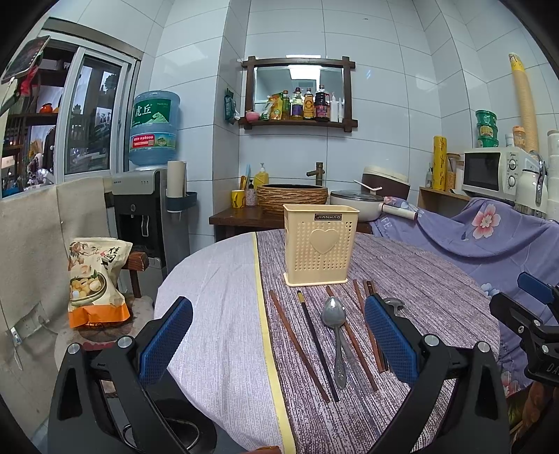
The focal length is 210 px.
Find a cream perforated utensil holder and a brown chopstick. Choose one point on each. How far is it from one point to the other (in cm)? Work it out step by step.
Cream perforated utensil holder: at (319, 232), depth ≈ 38.9 cm
Brown chopstick: at (272, 293), depth ≈ 38.9 cm
Difference in the image plane ≈ 14.2 cm
Depth difference = 38.9 - 38.9 = 0.0 cm
Distance = √(difference in the image plane² + depth difference²) = √(14.2² + 0.0²) = 14.2 cm
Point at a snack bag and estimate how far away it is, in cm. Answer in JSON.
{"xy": [96, 261], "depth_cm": 39.0}
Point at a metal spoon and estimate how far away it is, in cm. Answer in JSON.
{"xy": [332, 316], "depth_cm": 29.7}
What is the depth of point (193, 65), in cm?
85.9
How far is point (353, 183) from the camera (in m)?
1.323
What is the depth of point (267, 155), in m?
1.352
